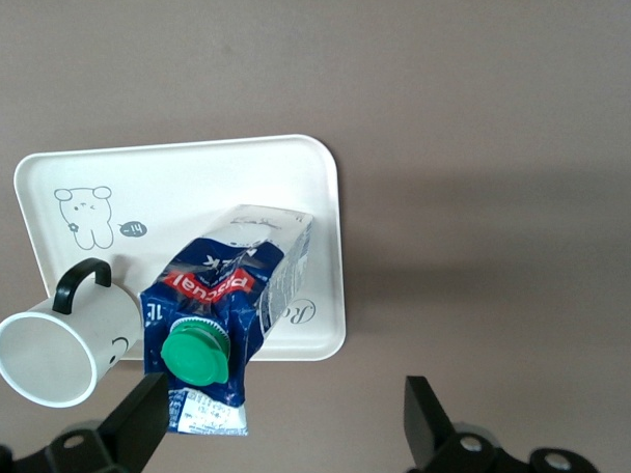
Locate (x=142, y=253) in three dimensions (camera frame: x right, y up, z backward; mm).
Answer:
(-170, -17, -395)

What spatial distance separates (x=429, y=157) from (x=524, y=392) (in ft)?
0.838

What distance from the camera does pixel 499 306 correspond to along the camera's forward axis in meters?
0.371

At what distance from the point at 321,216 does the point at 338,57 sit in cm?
13.3

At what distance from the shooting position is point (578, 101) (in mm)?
314

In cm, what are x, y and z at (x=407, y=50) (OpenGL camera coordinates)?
(7.3, 14.8, -31.7)

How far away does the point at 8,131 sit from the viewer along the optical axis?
0.375 m

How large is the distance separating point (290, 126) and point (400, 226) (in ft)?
0.429

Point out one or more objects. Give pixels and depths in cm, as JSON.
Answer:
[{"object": "cup", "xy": [59, 348], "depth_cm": 38.6}]

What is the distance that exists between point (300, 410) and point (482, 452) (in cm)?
36.2

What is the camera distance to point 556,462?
0.309 ft

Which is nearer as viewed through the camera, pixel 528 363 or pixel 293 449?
pixel 528 363

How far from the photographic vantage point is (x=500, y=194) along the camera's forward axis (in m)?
0.342

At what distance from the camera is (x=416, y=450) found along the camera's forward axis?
0.129 metres

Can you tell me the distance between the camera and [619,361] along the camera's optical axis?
14.68 inches

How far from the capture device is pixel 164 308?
196 mm

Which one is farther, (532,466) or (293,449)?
(293,449)
